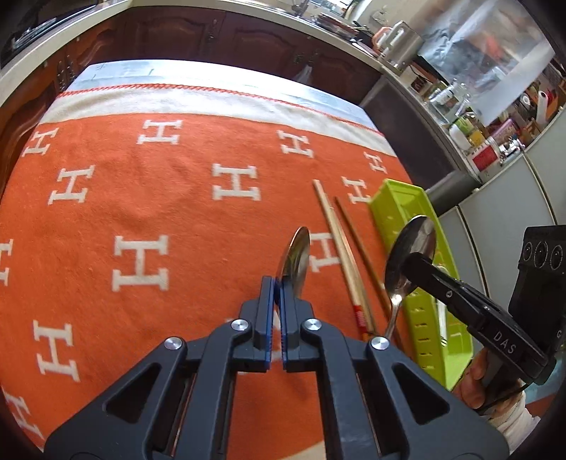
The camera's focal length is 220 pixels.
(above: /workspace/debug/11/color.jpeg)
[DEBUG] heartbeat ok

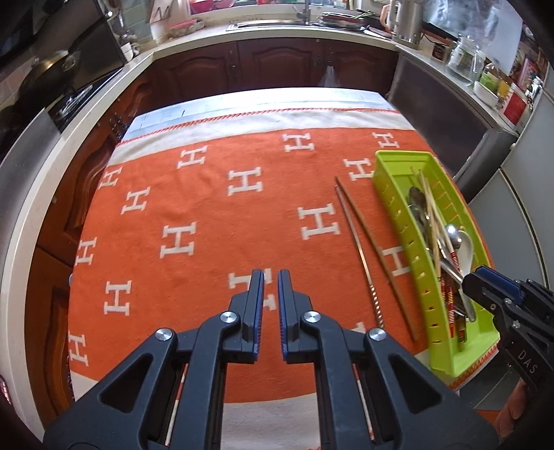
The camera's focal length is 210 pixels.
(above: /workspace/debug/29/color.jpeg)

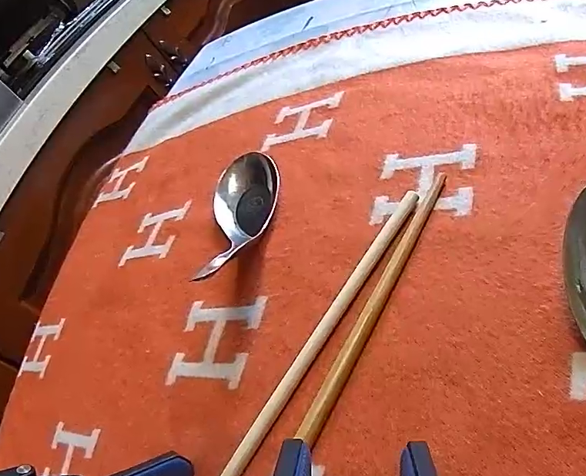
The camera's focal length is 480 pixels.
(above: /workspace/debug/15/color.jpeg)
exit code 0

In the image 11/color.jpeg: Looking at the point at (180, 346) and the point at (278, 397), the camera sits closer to the point at (180, 346).
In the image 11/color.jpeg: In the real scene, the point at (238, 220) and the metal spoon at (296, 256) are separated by 9 cm, point to point.
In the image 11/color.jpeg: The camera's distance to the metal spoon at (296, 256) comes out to 12 cm.
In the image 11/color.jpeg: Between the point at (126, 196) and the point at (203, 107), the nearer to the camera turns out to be the point at (126, 196).
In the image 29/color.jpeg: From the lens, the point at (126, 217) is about 26 cm away.
